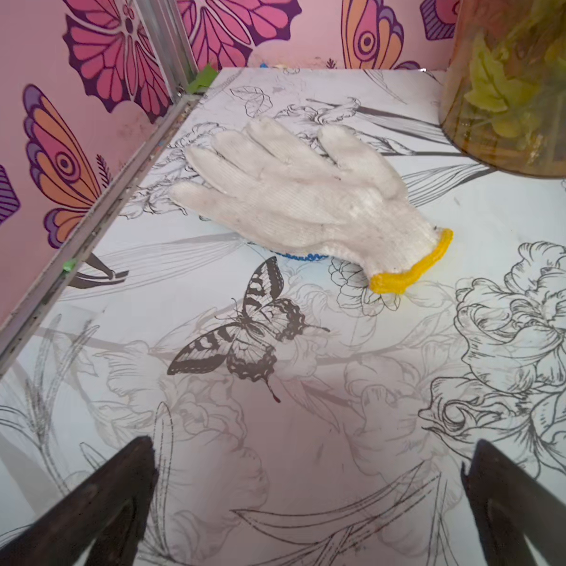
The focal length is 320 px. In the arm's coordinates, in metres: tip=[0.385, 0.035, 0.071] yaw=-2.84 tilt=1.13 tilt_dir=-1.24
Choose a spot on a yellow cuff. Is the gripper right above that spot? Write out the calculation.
Yellow cuff: pixel (385, 281)
Where the gripper would land: (323, 484)
Error right in the image ≈ 0.036 m
Error up in the image ≈ 0.083 m
Image right, in the arm's axes = (cos(yaw), sin(yaw)) = (cos(-2.84), sin(-2.84)) = (-0.955, -0.297)
Image up, in the arm's axes = (-sin(yaw), cos(yaw)) = (0.297, -0.955)
Move = error right × image right + error up × image up = 0.036 × (-0.955, -0.297) + 0.083 × (0.297, -0.955) = (-0.010, -0.090) m
Target = tip + move = (0.385, 0.035) + (-0.010, -0.090) = (0.375, -0.055) m
Length of the move = √((-0.010)² + (-0.090)²) = 0.091 m
Lined up (within 0.02 m)? 0.091 ≥ 0.02, so no
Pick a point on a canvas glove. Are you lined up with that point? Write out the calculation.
Canvas glove: pixel (306, 205)
Where the gripper would land: (323, 484)
Error right in the image ≈ -0.007 m
Error up in the image ≈ 0.158 m
Image right, in the arm's axes = (cos(yaw), sin(yaw)) = (cos(-2.84), sin(-2.84)) = (-0.955, -0.297)
Image up, in the arm's axes = (-sin(yaw), cos(yaw)) = (0.297, -0.955)
Move = error right × image right + error up × image up = -0.007 × (-0.955, -0.297) + 0.158 × (0.297, -0.955) = (0.054, -0.149) m
Target = tip + move = (0.385, 0.035) + (0.054, -0.149) = (0.439, -0.114) m
Length of the move = √(0.054² + (-0.149)²) = 0.158 m
Lined up (within 0.02 m)? 0.158 ≥ 0.02, so no
